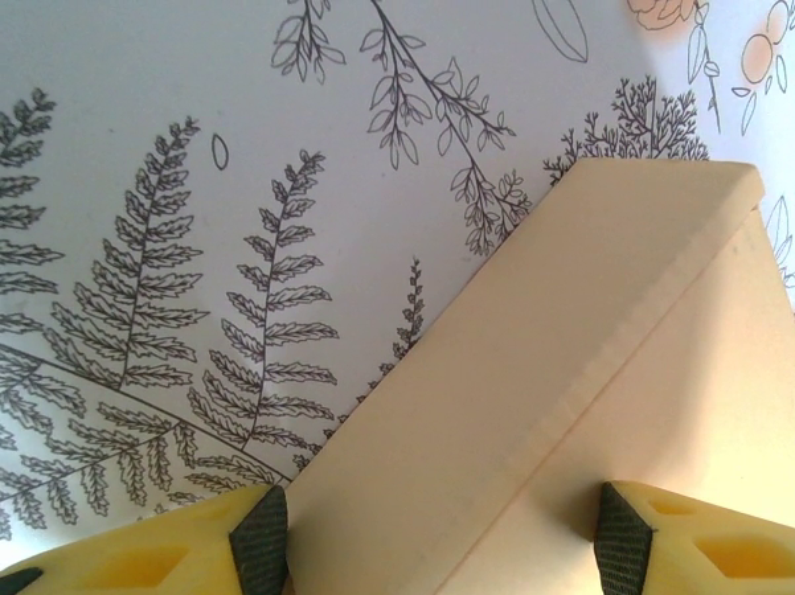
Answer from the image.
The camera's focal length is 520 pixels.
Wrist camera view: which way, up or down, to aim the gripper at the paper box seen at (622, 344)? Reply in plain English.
It's up.

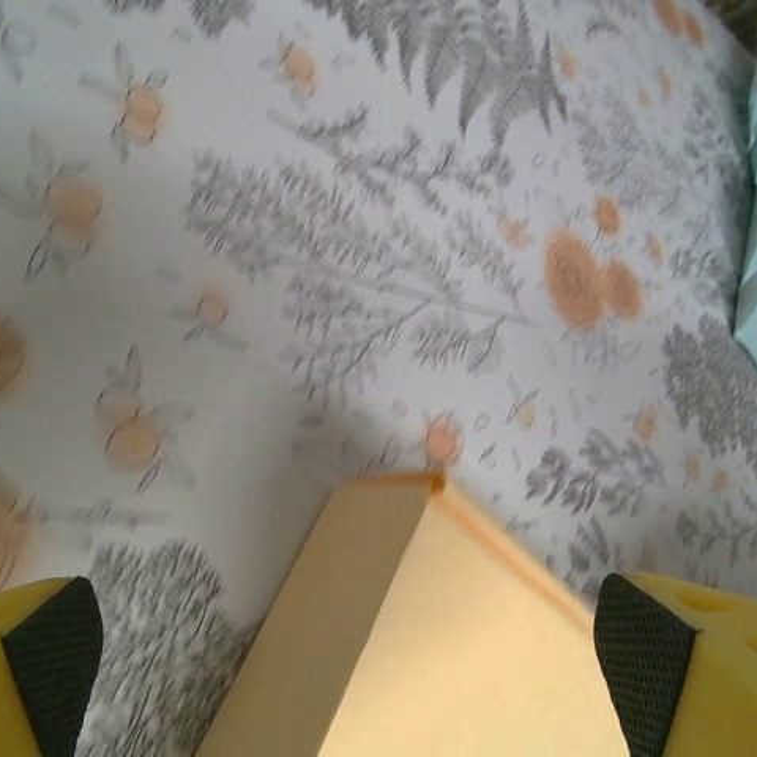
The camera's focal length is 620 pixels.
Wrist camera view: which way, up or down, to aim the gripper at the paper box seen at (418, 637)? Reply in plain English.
It's down.

